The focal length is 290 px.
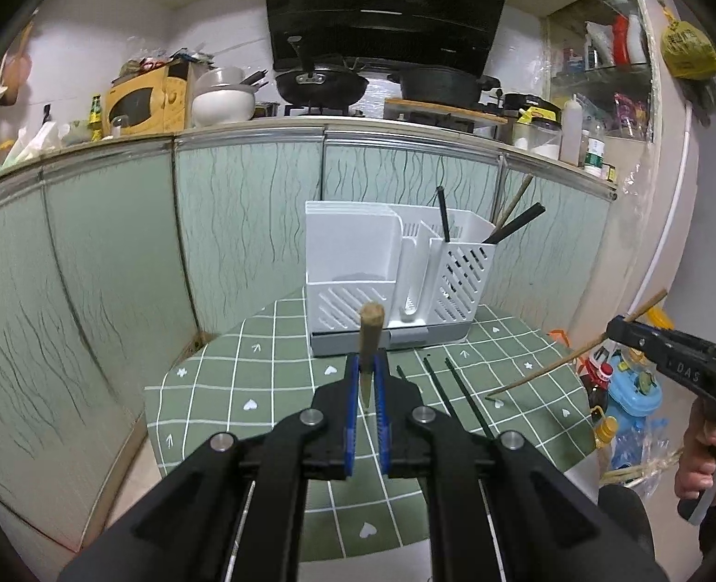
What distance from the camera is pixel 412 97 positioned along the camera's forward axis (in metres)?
0.784

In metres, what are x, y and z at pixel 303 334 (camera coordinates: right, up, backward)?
(-0.079, -0.063, -0.410)

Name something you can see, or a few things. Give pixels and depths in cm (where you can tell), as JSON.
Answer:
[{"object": "wooden chopstick", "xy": [369, 352]}, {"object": "green checked tablecloth", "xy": [252, 380], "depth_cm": 31.7}, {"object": "white utensil holder", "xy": [391, 273], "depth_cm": 33.7}]

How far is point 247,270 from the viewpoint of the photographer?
79.8cm

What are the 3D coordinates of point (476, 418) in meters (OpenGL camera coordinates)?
(0.137, -0.148, -0.289)

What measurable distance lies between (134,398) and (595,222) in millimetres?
1436

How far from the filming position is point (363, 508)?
19.7 cm

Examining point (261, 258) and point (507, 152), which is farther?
point (261, 258)

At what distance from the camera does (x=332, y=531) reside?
0.574 ft

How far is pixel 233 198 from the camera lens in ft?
2.279

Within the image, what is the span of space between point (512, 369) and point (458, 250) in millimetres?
196

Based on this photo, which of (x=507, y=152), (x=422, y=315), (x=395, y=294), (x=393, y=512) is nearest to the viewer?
(x=393, y=512)

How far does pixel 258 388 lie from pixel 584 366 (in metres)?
0.787

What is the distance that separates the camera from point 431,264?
0.339m

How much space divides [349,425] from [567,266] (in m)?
0.920

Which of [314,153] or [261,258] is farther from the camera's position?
[261,258]

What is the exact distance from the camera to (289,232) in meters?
0.738

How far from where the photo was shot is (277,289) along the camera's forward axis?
2.708 ft
